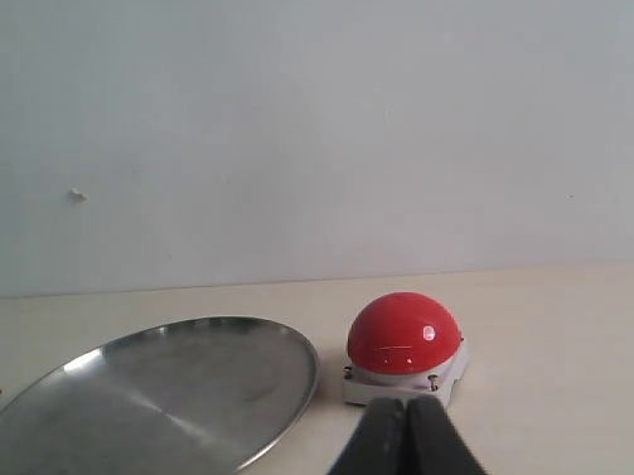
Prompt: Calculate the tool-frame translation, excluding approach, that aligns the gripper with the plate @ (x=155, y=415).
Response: Left by 0.195 m, down by 0.215 m

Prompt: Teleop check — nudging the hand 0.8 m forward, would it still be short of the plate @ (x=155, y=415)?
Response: No

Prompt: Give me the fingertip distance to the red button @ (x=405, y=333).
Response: 0.345 m

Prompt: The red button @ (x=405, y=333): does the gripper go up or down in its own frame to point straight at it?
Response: Down

